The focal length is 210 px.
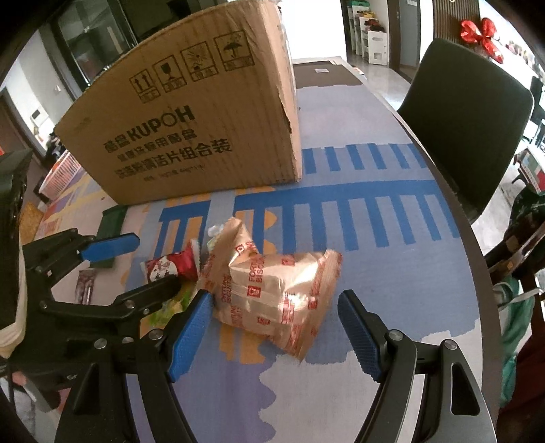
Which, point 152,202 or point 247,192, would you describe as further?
point 152,202

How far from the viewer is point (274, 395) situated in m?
0.10

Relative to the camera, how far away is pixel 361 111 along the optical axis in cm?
22.5

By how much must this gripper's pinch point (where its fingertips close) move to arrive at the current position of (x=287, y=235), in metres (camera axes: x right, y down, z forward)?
(0.008, -0.036, 0.027)

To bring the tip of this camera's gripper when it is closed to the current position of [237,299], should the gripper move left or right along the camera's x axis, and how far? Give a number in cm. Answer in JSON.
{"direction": "left", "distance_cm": 2.1}

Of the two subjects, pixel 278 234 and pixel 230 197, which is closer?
pixel 278 234

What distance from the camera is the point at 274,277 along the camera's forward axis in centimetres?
10.3

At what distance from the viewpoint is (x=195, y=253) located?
0.489 feet

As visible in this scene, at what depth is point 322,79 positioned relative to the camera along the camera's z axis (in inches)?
11.95

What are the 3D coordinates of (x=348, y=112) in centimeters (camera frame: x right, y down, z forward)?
(9.4, -15.7, 22.6)

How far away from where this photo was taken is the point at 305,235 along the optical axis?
0.504 ft

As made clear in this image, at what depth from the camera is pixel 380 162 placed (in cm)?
17.5

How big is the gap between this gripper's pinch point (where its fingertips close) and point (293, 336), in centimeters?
3.3

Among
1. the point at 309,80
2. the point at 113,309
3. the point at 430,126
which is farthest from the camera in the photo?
the point at 430,126

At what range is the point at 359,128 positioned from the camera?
0.674 ft

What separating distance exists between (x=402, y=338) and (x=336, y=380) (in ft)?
0.20

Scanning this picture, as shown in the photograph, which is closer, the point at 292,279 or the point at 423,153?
the point at 292,279

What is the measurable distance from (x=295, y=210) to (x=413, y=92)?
632 millimetres

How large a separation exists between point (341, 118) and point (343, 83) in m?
0.14

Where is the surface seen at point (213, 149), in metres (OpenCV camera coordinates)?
(-0.046, -0.064, 0.143)

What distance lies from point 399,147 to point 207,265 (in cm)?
21.3

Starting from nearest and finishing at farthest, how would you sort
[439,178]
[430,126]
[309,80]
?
[439,178] < [309,80] < [430,126]

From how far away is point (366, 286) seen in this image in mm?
126

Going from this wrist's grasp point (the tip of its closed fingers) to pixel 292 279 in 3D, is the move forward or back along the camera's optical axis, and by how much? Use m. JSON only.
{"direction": "back", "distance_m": 0.025}

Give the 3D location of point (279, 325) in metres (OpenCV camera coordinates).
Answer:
(0.002, 0.047, 0.102)

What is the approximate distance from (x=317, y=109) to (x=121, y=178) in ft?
0.83

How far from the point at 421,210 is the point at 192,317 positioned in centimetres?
17.7
